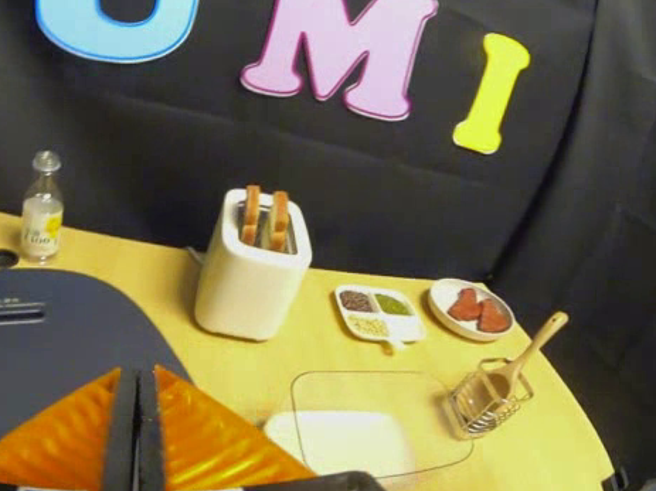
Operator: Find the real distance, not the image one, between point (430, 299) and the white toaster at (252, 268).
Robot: ~44.4 cm
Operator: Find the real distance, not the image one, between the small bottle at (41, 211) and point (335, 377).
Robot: ~48.8 cm
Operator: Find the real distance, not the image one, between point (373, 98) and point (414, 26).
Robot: ~18.7 cm
